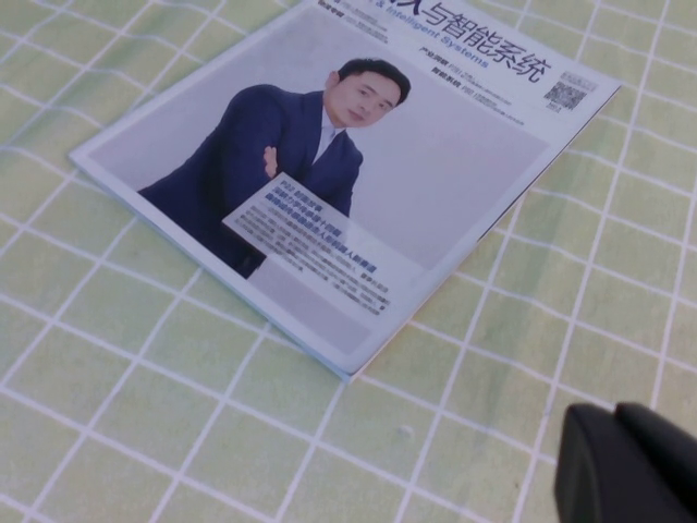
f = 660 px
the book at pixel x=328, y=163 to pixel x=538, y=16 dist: 0.216 m
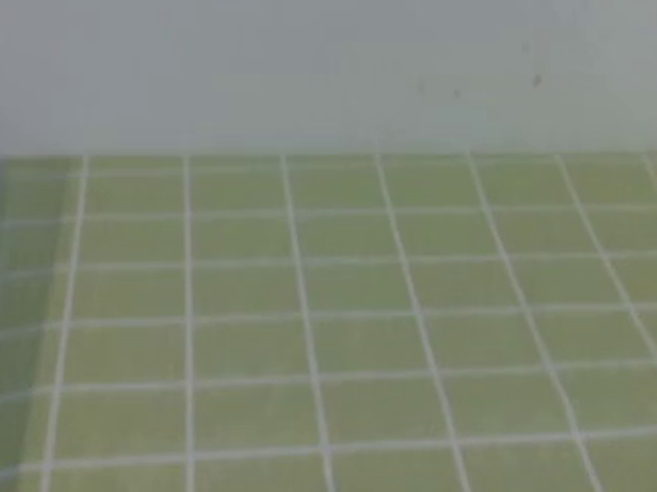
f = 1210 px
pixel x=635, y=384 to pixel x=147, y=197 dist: 0.248 m
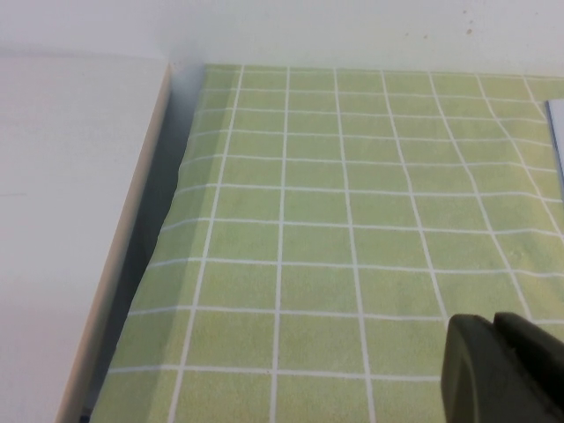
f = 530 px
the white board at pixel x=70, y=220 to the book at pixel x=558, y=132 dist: 0.412 m
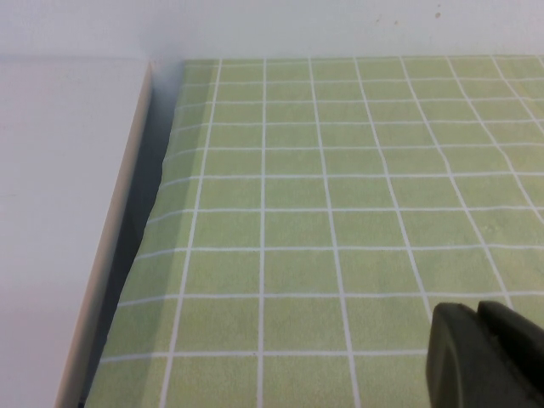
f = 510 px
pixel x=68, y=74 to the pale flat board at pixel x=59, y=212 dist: 0.230 m
